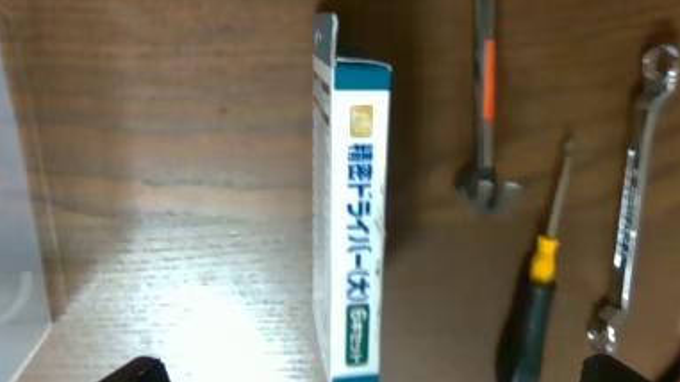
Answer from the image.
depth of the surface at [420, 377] About 0.326 metres.
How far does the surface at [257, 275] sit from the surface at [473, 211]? About 0.118 metres.
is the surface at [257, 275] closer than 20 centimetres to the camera No.
